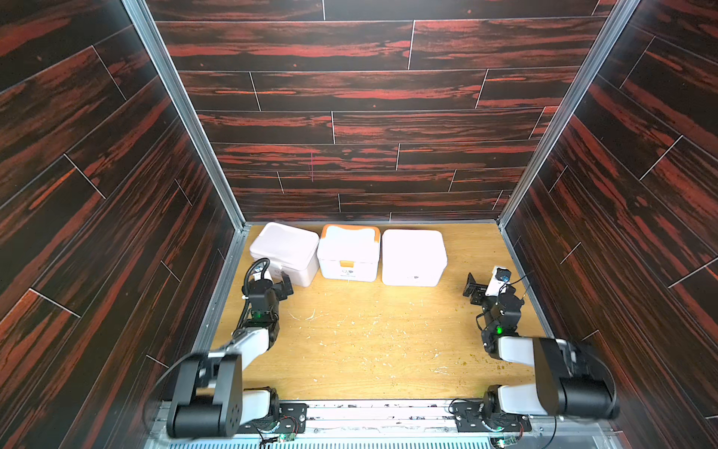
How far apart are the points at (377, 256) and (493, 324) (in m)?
0.405
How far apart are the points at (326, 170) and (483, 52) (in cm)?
59.0
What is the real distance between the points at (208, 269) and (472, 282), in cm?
93.0
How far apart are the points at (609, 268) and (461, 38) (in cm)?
72.0
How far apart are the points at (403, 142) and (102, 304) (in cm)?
93.2
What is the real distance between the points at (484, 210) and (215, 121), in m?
1.098
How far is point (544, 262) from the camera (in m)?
0.983
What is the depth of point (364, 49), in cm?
73.3
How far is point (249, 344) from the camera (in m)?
0.563
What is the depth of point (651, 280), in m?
0.624
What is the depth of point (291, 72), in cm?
77.9
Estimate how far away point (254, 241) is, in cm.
96.9
